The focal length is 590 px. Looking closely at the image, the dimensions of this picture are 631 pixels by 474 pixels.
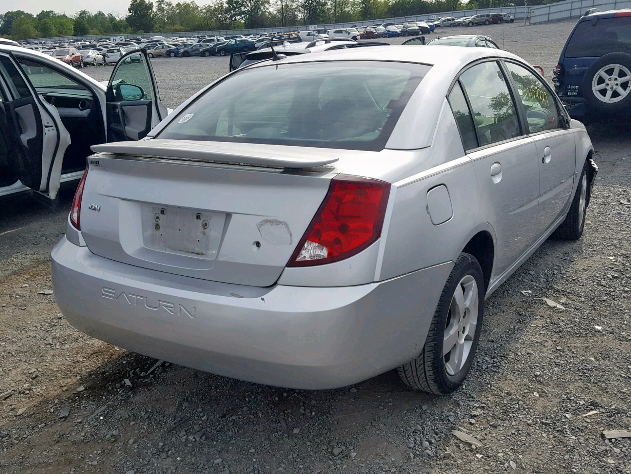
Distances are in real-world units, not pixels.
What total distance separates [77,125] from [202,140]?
4.20 m

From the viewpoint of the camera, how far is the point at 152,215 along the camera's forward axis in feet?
7.96

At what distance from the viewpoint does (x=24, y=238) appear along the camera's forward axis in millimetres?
5453

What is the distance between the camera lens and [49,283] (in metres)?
4.41

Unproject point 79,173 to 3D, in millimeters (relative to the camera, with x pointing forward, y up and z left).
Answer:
(6367, 686, 2562)

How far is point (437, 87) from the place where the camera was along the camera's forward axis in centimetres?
275

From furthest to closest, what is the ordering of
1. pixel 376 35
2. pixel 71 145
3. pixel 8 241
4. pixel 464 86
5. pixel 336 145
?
pixel 376 35, pixel 71 145, pixel 8 241, pixel 464 86, pixel 336 145

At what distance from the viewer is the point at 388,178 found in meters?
2.22

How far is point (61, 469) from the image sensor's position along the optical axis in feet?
7.77

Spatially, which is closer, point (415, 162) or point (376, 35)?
point (415, 162)

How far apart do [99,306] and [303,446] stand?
3.39 feet

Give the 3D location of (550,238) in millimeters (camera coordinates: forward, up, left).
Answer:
(4973, -12, -1988)

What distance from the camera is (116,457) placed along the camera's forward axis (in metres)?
2.42

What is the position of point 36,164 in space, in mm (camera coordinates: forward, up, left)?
(5383, 659, 2560)

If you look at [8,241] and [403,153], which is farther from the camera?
[8,241]

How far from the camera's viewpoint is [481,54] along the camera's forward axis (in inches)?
131

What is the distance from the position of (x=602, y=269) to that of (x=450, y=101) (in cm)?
226

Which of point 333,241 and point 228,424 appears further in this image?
point 228,424

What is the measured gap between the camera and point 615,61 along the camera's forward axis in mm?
7680

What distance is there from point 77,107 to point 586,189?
5435mm

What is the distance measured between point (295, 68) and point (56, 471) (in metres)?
2.27

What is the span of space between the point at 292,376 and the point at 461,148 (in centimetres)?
131

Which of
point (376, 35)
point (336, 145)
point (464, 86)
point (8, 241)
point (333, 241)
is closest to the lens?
point (333, 241)
